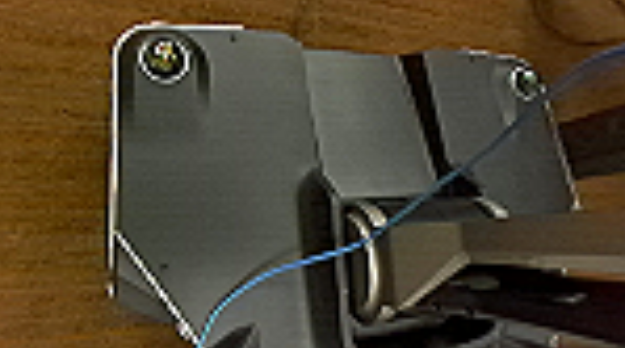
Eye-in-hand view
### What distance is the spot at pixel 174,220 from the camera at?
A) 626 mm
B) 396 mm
B

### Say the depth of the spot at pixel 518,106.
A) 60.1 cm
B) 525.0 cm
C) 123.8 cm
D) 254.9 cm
A

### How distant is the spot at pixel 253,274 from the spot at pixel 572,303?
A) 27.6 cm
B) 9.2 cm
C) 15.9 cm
A

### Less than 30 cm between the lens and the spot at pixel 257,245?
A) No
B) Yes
A

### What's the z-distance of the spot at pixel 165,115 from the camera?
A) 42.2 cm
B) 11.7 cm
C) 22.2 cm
A

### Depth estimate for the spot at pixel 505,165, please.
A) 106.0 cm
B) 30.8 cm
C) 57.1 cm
C

